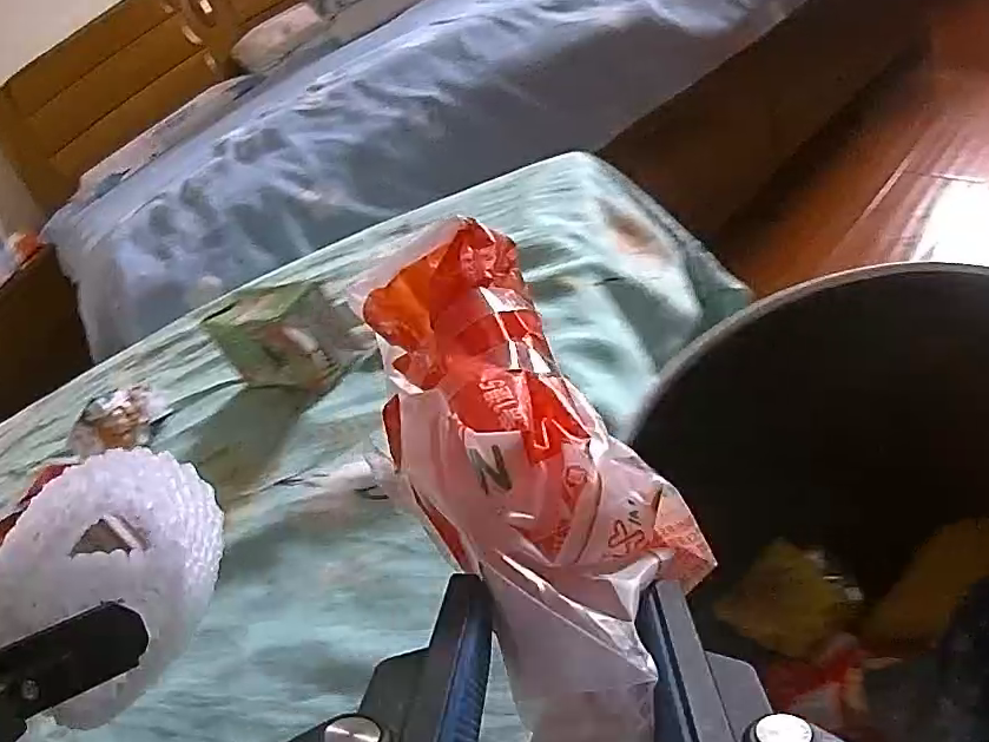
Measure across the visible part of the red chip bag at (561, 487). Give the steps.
Real span ≈ 3.6 cm
Endpoints: (443, 545), (634, 453)
Apparent span = √((634 − 443)² + (545 − 453)²) = 212 px
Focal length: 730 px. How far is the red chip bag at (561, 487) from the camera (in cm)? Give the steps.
Depth = focal length × real span ÷ apparent span = 730 × 3.6 ÷ 212 = 12.4 cm
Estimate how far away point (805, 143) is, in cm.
134.7
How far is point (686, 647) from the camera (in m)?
0.10
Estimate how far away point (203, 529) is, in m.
0.17
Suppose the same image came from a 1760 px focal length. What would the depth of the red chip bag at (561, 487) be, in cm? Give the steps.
Depth = focal length × real span ÷ apparent span = 1760 × 3.6 ÷ 212 = 29.9 cm
